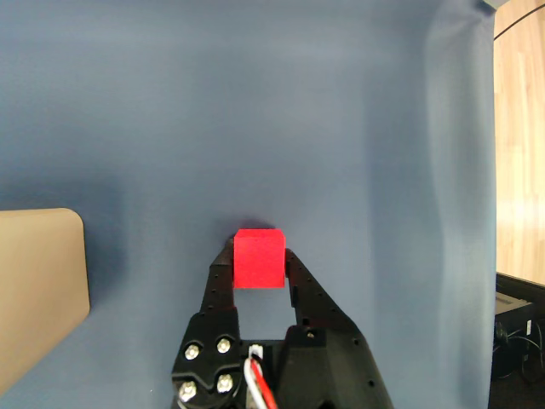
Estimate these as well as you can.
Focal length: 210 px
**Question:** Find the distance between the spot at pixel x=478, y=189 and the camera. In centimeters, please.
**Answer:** 20.4

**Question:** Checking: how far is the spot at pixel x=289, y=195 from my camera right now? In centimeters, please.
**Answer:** 17.5

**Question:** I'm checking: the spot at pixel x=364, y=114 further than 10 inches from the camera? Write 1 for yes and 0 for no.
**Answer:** 0

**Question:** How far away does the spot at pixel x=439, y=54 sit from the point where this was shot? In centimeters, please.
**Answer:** 18.9

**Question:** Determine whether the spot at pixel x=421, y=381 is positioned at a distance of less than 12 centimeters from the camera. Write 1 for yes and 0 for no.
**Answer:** 0

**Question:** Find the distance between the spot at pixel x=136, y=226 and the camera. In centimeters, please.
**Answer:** 15.4

